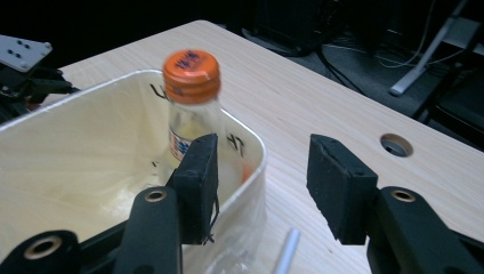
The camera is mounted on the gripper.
What's the orange cap @ (191,66)'s width?
(A) 49 mm
(B) 26 mm
(C) 177 mm
(D) 93 mm
(B)
Checking: how far is the orange cap @ (191,66) from my camera right now?
(A) 172 mm
(B) 116 mm
(B)
How far is the translucent plastic bin @ (81,148) from where the picture was taken?
(A) 914 mm
(B) 225 mm
(C) 454 mm
(D) 1840 mm
(B)
